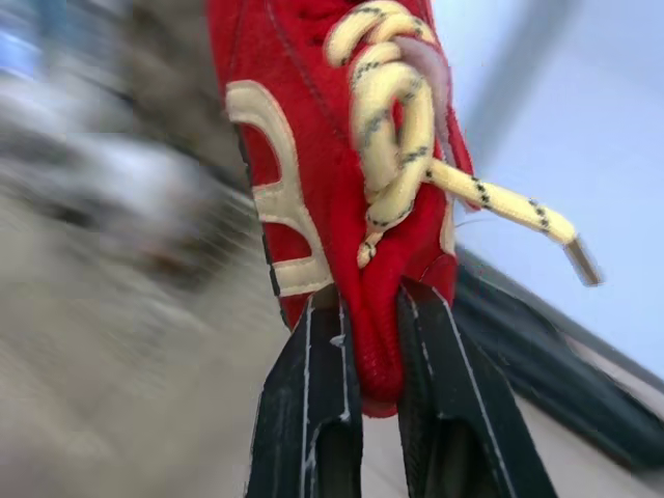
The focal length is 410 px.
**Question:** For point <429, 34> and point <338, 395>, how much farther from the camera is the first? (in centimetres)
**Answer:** 3.0 centimetres

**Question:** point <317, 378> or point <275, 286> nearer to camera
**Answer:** Point <317, 378>

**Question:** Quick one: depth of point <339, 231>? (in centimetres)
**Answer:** 8.5 centimetres

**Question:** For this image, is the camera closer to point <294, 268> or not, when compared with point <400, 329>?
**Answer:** No

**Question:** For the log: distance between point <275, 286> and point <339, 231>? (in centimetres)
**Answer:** 3.0 centimetres

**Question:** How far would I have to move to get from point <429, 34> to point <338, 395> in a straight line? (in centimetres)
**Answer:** 8.0 centimetres

